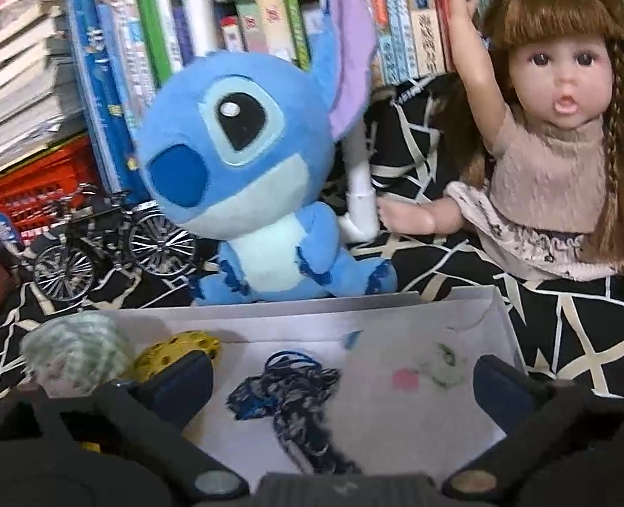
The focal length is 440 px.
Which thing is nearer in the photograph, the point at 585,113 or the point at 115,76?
the point at 585,113

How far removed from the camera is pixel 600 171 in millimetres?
244

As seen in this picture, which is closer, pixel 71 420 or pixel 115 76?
pixel 71 420

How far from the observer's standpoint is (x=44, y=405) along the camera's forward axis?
0.264ft

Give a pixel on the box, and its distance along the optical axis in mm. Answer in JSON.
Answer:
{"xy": [469, 312], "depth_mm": 251}

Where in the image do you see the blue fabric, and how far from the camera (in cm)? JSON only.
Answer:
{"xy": [294, 405], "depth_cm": 20.1}

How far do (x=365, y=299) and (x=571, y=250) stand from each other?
0.501ft

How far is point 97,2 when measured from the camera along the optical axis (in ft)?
1.04

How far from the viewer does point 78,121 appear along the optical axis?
1.244ft

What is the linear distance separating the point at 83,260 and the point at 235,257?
193 millimetres

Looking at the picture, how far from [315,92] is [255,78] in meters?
0.04

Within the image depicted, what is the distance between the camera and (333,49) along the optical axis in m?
0.27

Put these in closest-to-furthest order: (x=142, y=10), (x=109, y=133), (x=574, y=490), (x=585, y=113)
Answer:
(x=574, y=490) → (x=585, y=113) → (x=142, y=10) → (x=109, y=133)

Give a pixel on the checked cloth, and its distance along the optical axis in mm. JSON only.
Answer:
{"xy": [75, 352], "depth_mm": 223}

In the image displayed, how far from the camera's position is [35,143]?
349 mm

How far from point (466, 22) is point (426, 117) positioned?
0.10 m

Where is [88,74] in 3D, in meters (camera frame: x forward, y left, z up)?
(0.356, 0.216, 0.169)

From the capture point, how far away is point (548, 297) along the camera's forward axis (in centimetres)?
27.1

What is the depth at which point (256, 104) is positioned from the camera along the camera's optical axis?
9.69 inches

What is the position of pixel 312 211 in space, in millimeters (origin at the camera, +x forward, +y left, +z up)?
(292, 0, 28)
